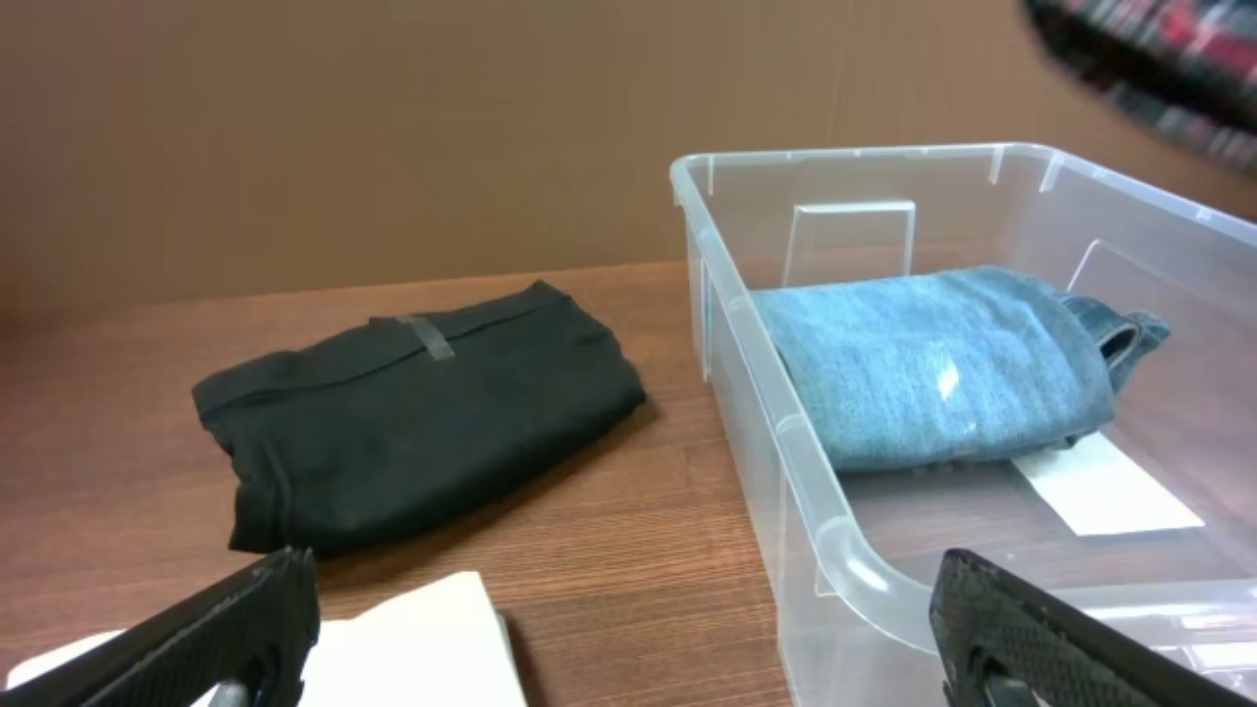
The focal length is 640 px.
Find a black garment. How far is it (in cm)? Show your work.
Location: (382, 433)
Endpoints: (239, 473), (622, 356)
Size in pixels = sqrt((622 - 239)**2 + (473 - 356)**2) = 400 px
Physical size ~ 22.1 cm
Depth = focal length * physical size / size in pixels = 640 * 22.1 / 400 = 35.4 cm
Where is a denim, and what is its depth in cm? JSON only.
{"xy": [957, 364], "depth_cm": 34.5}
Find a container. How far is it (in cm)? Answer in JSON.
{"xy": [814, 217], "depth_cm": 46.6}
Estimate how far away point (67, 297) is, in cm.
57.8
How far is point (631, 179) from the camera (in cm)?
58.3
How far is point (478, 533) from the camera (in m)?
0.33
